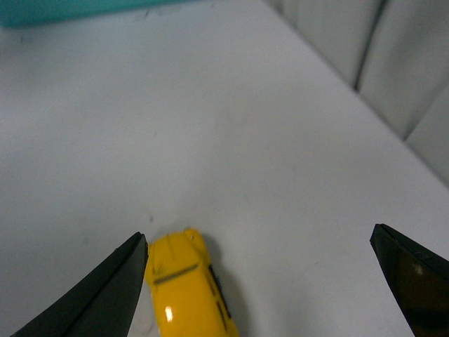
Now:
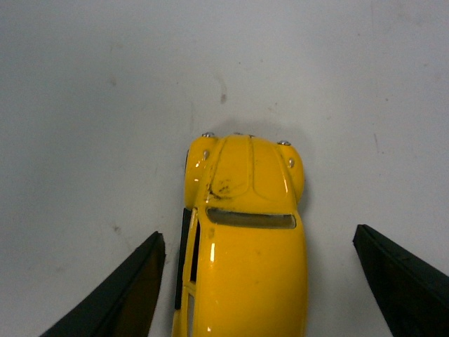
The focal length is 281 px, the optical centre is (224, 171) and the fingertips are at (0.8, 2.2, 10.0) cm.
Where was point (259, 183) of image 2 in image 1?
[176, 256]
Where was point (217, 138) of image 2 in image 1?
[151, 244]
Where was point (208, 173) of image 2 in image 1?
[150, 263]
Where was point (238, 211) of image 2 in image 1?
[169, 275]
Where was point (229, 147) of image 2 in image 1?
[157, 245]
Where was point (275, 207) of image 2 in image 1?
[188, 263]
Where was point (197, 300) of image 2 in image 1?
[159, 327]
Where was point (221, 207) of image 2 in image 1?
[161, 277]
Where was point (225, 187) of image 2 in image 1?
[161, 266]
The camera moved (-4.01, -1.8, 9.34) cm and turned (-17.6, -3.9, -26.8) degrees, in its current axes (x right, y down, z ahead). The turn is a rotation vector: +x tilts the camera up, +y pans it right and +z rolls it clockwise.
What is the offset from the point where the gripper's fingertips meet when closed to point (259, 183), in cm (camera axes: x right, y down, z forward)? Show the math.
In image 1: (176, 256)
Lens distortion: small
Corrected for the turn = (176, 256) rotated by (17.6, 3.9, 26.8) degrees = (184, 145)
Disparity in x = 184 - 259 = -75 px
Pixels from centre = 184 - 224 = -40 px
Depth = (focal length * move right - pixels from centre * move ahead) / disparity = (281 * (-4.01) - (-40) * 9.34) / (-75) = (-1126.81 - (-373.6)) / (-75) = -753.21 / (-75) = 10.0 cm
Right of the camera = (x - centre x) * depth / focal length = (259 - 224) * 10.0 / 281 = 1.2 cm
Down from the camera = (y - centre y) * depth / focal length = (183 - 171) * 10.0 / 281 = 0.4 cm
Offset = (right, down, depth) - fingertips = (1.2, 0.4, 10.0) - (0.8, 2.2, 10.0) = (0.4, -1.8, 0.0) cm
Between the fingers? maybe
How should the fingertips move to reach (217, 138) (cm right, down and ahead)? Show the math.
In image 1: (151, 244)
Lens distortion: small
Corrected for the turn = (151, 244) rotated by (17.6, 3.9, 26.8) degrees = (167, 124)
Disparity in x = 167 - 217 = -50 px
Pixels from centre = 167 - 224 = -57 px
Depth = (focal length * move right - pixels from centre * move ahead) / disparity = (281 * (-4.01) - (-57) * 9.34) / (-50) = (-1126.81 - (-532.38)) / (-50) = -594.43 / (-50) = 11.9 cm
Right of the camera = (x - centre x) * depth / focal length = (217 - 224) * 11.9 / 281 = -0.3 cm
Down from the camera = (y - centre y) * depth / focal length = (138 - 171) * 11.9 / 281 = -1.4 cm
Offset = (right, down, depth) - fingertips = (-0.3, -1.4, 11.9) - (0.8, 2.2, 10.0) = (-1.1, -3.6, 1.9) cm
Between the fingers? no
